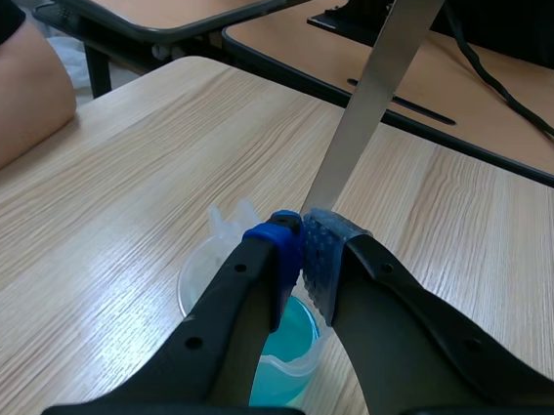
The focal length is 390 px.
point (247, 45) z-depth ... 67.0 centimetres.
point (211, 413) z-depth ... 4.5 centimetres.
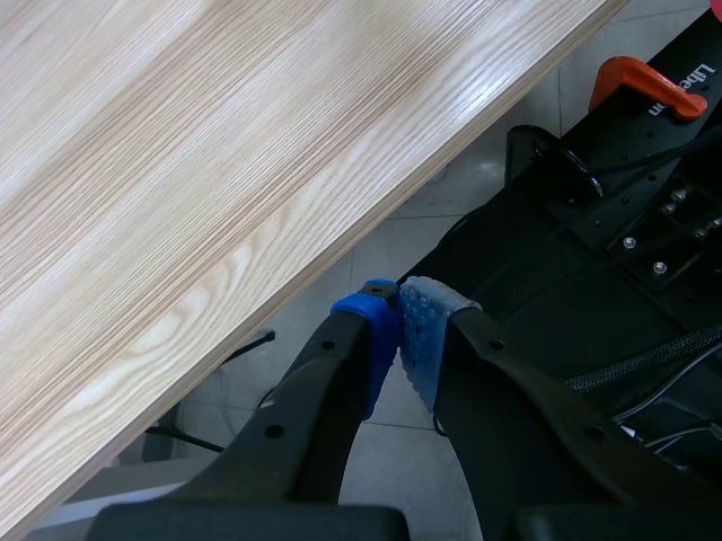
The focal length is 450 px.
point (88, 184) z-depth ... 28.6 centimetres.
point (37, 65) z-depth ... 34.4 centimetres.
